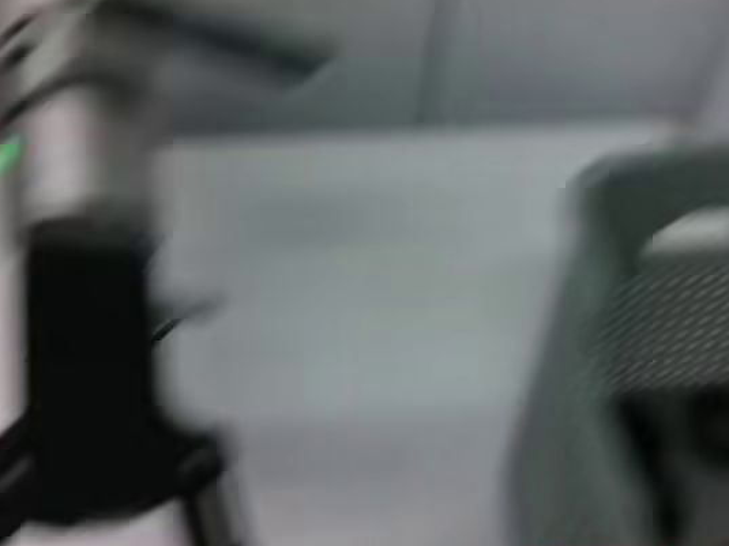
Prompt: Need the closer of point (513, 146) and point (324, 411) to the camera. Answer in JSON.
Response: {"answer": "point (324, 411)"}

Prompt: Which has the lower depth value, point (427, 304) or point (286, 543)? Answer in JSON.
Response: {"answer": "point (286, 543)"}

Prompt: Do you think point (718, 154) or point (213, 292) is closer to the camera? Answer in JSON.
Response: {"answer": "point (718, 154)"}

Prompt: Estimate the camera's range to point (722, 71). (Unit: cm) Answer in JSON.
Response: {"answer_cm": 72.8}

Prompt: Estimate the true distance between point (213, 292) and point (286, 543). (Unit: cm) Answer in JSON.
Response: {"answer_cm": 17.5}

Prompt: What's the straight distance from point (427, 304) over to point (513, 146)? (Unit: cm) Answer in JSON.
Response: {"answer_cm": 18.3}

